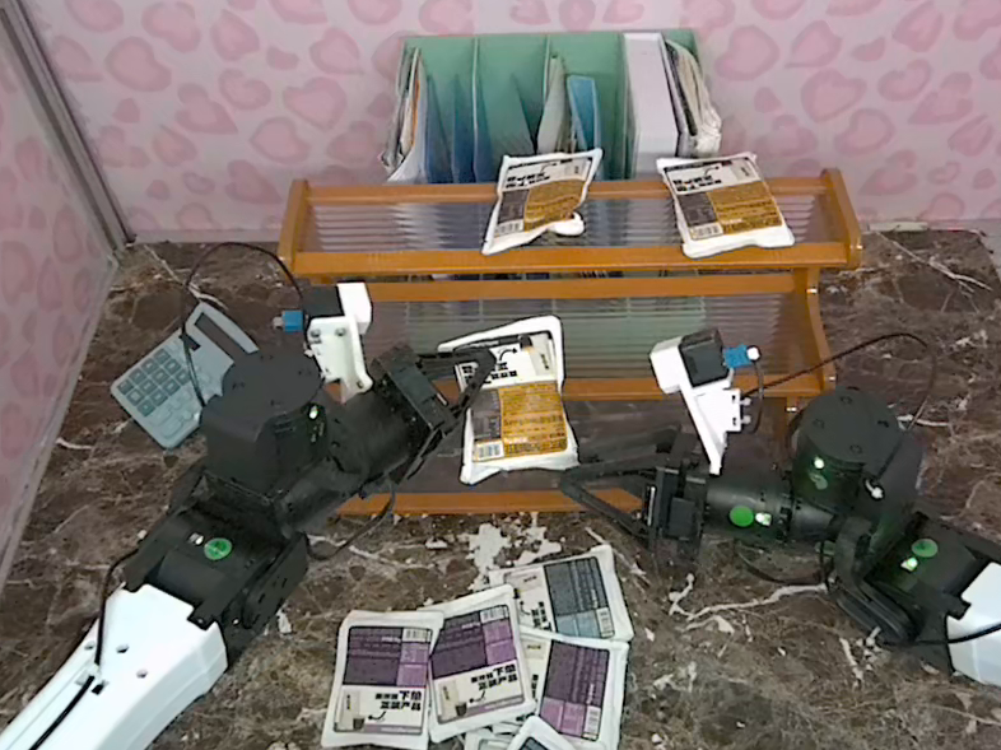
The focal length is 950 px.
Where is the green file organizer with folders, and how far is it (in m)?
(475, 101), 1.086 m
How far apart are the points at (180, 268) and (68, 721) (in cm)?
82.0
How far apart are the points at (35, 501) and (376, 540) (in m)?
0.373
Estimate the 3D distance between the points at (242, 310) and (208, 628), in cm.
69.9
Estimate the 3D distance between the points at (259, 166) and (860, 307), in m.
0.763
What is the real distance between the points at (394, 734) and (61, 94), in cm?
78.9
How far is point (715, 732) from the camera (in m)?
0.844
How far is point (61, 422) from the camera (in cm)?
107.6
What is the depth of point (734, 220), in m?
0.814
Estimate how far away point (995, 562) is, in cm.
57.5
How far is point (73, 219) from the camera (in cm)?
119.4
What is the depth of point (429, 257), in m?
0.808
